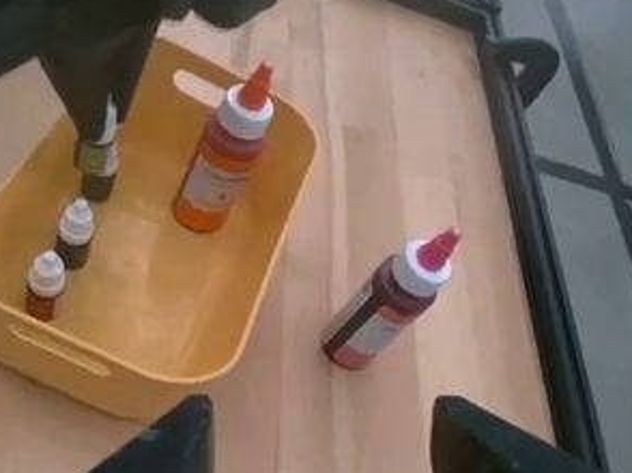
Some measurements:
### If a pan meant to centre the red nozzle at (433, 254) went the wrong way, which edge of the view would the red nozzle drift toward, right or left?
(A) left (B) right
B

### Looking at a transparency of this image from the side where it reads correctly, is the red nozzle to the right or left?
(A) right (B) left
A

